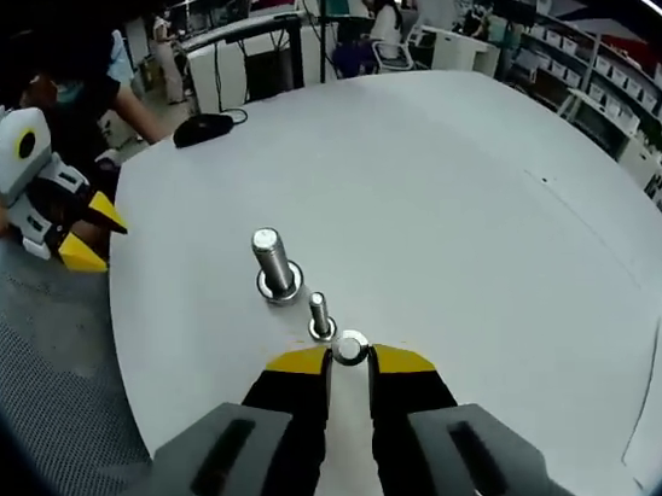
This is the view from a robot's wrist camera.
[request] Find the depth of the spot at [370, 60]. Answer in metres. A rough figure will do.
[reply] 1.76 m
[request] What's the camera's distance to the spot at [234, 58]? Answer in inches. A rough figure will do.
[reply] 51 in
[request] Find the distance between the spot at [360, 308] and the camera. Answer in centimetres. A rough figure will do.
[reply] 20 cm
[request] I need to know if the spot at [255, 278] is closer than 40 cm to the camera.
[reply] yes
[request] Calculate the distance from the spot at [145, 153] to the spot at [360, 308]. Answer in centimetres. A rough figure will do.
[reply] 48 cm
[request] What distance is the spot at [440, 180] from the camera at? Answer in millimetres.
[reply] 286 mm
